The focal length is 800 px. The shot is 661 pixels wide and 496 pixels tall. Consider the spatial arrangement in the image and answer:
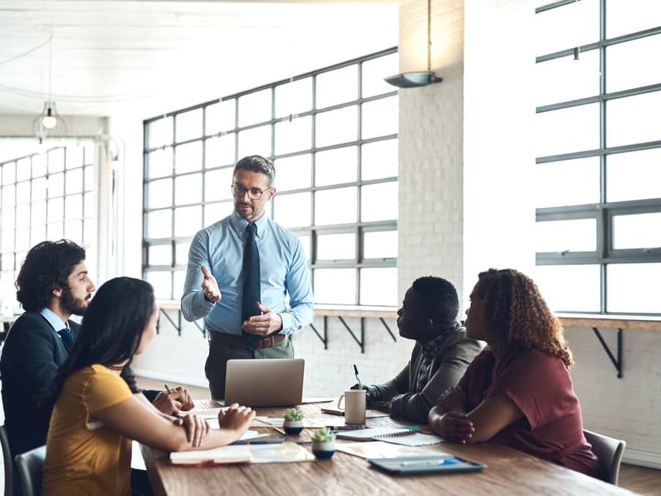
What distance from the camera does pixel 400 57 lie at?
6183mm

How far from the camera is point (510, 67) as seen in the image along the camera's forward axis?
19.4 ft

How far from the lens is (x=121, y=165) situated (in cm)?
1049

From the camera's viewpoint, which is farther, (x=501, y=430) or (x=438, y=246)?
(x=438, y=246)

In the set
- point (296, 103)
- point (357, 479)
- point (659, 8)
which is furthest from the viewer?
point (296, 103)

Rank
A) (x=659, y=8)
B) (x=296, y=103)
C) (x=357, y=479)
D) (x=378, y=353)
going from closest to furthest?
1. (x=357, y=479)
2. (x=659, y=8)
3. (x=378, y=353)
4. (x=296, y=103)

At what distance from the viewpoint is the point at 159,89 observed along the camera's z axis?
9274 mm

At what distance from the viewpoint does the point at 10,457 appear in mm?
2225

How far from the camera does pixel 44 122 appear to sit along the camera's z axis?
7.72m

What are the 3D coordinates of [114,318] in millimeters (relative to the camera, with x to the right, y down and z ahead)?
(-543, 178, 2020)

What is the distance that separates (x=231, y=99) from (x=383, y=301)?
339 centimetres

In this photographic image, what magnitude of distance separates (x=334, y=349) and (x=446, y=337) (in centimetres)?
481

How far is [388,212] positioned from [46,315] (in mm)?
5031

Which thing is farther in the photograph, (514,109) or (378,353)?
(378,353)

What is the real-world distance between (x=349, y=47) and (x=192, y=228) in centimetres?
354

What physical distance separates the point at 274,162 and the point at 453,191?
11.4ft

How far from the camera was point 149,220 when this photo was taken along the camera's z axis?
10767mm

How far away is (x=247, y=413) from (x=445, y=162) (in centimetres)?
397

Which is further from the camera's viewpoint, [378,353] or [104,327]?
[378,353]

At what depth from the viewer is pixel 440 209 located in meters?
5.84

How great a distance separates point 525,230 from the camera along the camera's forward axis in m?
5.92

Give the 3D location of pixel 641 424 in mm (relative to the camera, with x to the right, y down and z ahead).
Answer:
(1986, 1125, 5128)

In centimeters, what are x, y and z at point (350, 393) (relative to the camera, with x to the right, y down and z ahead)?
(6, 45, 248)
